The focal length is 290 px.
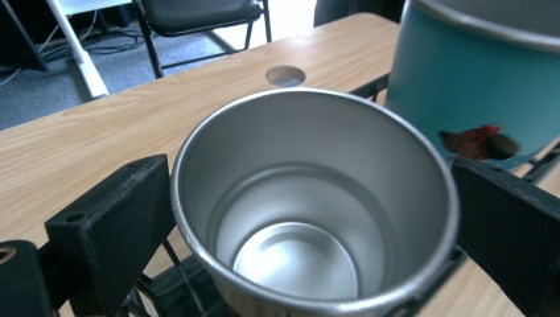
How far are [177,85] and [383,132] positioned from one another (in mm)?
302

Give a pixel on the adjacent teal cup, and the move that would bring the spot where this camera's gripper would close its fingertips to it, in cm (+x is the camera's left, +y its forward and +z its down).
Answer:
(477, 86), offset (-5.7, -1.8, -3.2)

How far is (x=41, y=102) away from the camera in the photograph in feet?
4.223

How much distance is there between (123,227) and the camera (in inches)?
2.67

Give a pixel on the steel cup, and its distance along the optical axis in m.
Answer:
[317, 213], 0.113 m

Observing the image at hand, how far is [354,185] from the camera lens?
0.102 meters

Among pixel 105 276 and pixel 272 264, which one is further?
pixel 272 264

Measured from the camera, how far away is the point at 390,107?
136 millimetres

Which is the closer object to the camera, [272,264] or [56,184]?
[272,264]

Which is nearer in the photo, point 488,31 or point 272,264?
point 488,31

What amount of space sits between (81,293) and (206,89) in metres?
0.296

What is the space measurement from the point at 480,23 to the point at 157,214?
0.110m

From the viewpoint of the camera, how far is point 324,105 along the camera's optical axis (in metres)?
0.094

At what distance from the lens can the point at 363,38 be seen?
42.9 centimetres

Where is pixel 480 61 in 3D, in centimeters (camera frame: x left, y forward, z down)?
(-6.4, 9.0, -3.1)

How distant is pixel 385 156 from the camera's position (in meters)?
0.091

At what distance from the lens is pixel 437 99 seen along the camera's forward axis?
10.8 centimetres

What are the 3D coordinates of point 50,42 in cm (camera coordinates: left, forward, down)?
(122.6, 152.1, -62.0)

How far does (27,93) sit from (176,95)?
1.486 m
